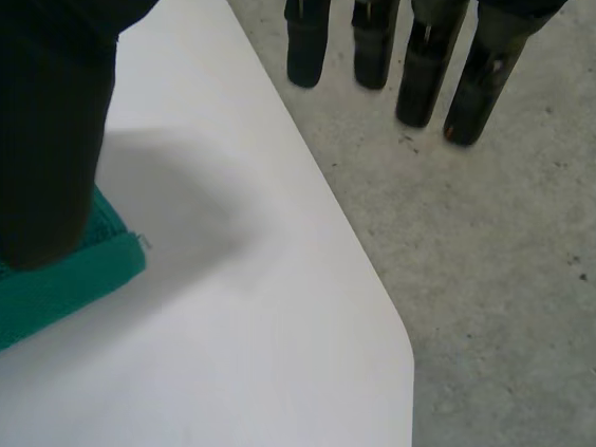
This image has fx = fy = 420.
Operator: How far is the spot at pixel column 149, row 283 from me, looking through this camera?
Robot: 0.177 meters
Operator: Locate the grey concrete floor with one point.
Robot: column 519, row 293
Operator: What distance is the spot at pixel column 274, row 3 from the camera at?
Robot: 0.482 meters
